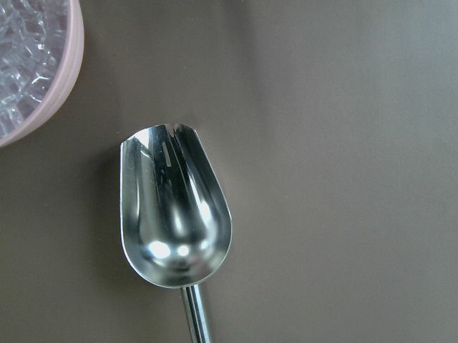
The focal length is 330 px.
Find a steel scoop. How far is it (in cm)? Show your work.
Position in the image: (177, 228)
Edges: (122, 235), (231, 231)
Size in pixels = √((231 - 122)² + (235 - 231)²) = 109 px
True size ≈ 9.8 cm
Distance = focal length × true size / size in pixels = 330 × 9.8 / 109 = 29.7 cm
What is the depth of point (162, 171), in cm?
31.0
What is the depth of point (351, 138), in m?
0.336
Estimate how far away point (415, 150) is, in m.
0.341
